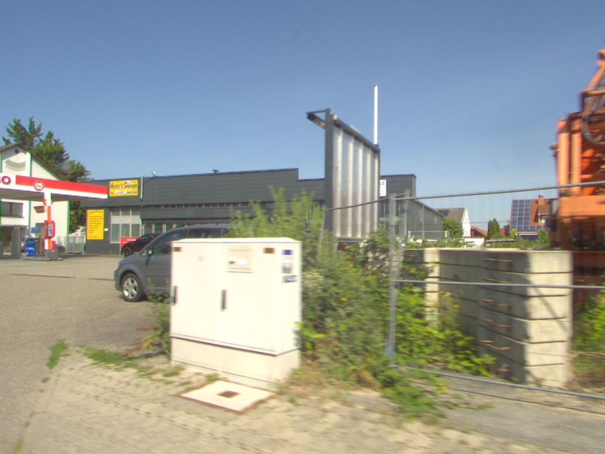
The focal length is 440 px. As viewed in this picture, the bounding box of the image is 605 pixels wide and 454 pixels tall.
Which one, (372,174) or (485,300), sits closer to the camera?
(485,300)

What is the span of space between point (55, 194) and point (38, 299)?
86.7ft

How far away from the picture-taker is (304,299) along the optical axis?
5.23 m

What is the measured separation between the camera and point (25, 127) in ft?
195

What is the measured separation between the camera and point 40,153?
57.0 m

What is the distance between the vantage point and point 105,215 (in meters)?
38.3

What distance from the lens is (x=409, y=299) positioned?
20.5ft

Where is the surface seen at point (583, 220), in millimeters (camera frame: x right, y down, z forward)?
(3302, -76, 4884)

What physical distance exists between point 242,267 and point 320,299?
1.06 m

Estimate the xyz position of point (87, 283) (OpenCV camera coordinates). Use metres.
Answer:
(-6.04, 1.55, 12.79)

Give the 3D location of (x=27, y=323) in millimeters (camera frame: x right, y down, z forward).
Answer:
(-4505, 1535, 7513)

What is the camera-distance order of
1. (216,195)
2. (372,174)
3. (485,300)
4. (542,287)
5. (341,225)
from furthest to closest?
1. (216,195)
2. (372,174)
3. (341,225)
4. (485,300)
5. (542,287)

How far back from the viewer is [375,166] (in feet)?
43.3

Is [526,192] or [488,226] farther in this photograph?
[488,226]

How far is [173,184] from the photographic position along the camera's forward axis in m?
35.3

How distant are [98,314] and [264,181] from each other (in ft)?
78.5

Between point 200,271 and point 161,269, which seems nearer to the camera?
point 200,271

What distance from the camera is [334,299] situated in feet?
17.3

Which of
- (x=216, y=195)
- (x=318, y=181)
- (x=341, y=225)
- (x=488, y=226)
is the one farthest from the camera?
(x=488, y=226)

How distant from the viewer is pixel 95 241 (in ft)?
126

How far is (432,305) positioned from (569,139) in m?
3.28

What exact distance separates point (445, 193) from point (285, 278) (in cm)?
185

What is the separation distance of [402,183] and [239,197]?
1216 centimetres
